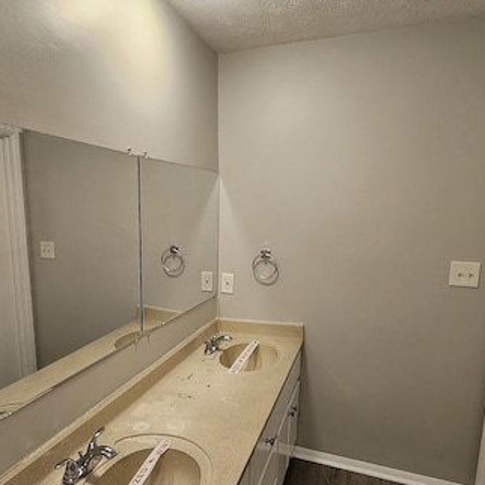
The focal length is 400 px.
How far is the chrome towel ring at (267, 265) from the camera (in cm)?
228.5
